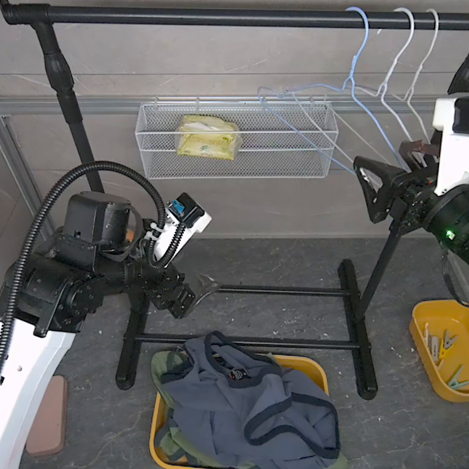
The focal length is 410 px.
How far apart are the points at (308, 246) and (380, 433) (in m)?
0.548
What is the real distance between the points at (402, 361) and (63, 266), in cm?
84.5
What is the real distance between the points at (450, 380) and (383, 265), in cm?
32.0
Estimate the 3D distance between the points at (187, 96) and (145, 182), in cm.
55.0
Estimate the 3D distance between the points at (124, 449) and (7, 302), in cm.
56.9
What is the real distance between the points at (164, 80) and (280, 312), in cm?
61.7
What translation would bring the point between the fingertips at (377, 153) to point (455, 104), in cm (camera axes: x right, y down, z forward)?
2.8, -1.0, -11.9
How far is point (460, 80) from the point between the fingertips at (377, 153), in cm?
18.9
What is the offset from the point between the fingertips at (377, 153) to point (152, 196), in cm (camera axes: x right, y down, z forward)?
-26.9, 5.5, -1.4
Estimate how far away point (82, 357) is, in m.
0.991
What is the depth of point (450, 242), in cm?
41.8
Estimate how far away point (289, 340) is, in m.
1.025
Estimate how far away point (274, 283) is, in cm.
113.1
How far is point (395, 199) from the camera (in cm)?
43.3
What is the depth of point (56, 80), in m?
0.579
